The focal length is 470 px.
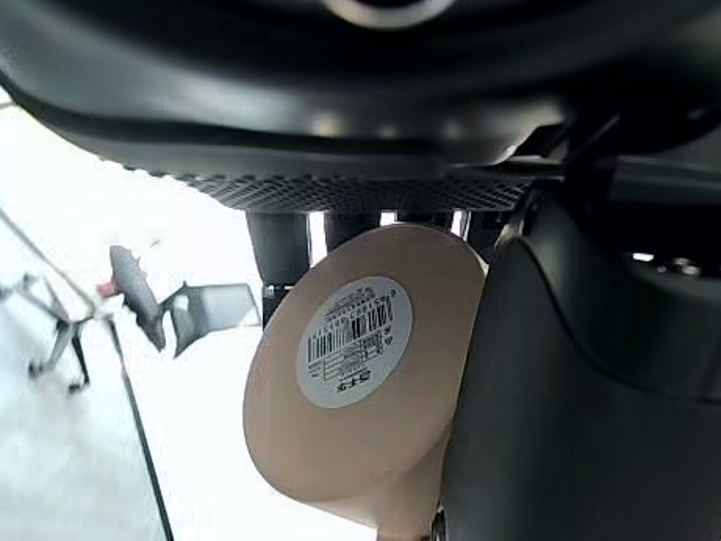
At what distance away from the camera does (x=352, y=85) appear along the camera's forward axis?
0.168 ft

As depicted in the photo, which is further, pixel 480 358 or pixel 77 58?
pixel 480 358

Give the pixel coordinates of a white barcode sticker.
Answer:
[351,343]

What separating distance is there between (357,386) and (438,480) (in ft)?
0.08

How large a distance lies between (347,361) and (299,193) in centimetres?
3.9

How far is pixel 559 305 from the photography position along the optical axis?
2.32 inches

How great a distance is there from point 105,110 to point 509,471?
7.0 cm

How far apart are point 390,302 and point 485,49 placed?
6.9cm

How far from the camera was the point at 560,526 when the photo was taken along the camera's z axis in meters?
0.06

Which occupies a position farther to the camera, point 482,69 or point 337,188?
point 337,188

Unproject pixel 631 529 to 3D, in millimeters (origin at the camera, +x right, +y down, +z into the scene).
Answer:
(36, 35, 60)

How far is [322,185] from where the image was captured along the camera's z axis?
8.8 cm

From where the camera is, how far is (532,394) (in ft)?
0.20

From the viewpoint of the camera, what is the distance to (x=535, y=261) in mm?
64

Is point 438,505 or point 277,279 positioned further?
point 277,279

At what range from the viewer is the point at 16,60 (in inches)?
2.16

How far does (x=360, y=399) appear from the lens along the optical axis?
9.9cm

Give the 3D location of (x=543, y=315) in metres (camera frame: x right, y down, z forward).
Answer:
(0.024, 0.006, 0.061)
